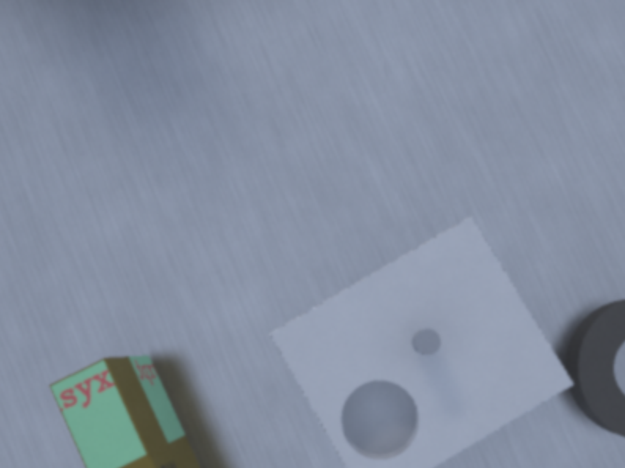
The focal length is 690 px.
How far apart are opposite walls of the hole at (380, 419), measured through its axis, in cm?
3.2
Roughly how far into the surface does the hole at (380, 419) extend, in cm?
1.3
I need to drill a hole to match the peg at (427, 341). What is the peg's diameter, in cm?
1.0
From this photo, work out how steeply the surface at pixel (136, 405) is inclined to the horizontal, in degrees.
89
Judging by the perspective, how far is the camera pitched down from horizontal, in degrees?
80
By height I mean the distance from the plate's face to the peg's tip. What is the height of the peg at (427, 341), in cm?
1.7
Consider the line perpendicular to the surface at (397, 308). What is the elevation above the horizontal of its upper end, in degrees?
90
